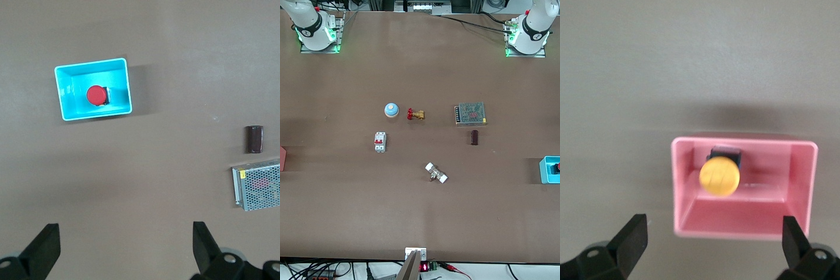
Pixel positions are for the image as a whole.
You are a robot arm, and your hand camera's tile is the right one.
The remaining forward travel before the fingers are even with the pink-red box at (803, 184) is 90 mm.
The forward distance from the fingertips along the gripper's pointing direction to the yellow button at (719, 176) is 61 mm.
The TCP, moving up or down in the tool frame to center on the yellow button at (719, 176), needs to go 16 mm up.
